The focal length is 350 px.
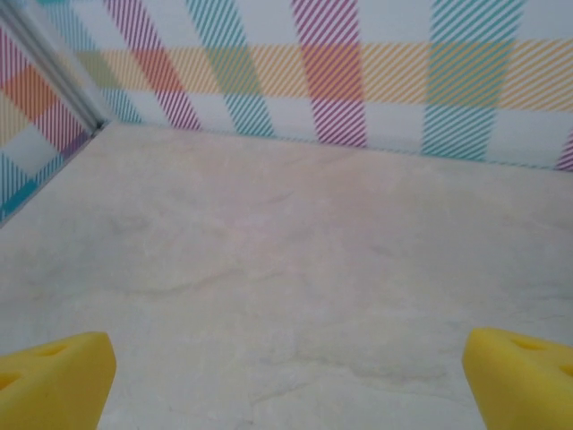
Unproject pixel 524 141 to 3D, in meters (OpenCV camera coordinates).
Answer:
(0.323, -0.101, 0.466)

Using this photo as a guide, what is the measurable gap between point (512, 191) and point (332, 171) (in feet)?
0.810

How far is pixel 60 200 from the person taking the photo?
2.241 feet

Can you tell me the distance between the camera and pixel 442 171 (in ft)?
1.657

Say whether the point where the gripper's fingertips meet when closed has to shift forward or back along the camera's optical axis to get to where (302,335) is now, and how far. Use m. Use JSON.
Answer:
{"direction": "forward", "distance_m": 0.311}

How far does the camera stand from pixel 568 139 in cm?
44.0

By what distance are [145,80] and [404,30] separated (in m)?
0.503

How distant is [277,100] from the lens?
0.594 m

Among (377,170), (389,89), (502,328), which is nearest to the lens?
(502,328)

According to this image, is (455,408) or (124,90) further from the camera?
(124,90)

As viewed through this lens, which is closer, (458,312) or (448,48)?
(458,312)

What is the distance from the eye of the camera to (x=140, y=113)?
79.0cm

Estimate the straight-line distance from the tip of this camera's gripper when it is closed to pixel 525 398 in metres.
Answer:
0.053

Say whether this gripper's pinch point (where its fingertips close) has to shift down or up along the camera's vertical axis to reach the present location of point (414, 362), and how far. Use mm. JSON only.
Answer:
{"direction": "down", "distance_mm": 115}

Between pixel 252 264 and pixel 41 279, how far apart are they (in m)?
0.357

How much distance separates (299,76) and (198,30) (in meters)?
0.177

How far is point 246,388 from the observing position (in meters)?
0.381

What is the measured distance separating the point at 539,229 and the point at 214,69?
0.533 metres

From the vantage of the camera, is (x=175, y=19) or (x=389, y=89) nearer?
(x=389, y=89)

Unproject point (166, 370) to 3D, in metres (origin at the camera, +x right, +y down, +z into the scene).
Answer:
(-0.138, 0.183, 0.415)

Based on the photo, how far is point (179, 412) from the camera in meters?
0.382

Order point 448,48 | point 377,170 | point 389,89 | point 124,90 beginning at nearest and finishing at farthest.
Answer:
point 448,48
point 389,89
point 377,170
point 124,90

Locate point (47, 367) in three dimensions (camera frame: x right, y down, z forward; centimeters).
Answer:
(-4.8, 3.1, 7.0)

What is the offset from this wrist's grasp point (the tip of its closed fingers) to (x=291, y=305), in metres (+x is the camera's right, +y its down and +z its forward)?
(0.010, 0.074, 0.338)

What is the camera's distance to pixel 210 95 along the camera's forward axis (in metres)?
0.651

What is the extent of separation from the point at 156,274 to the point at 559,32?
22.25 inches

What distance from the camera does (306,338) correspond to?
15.77 inches
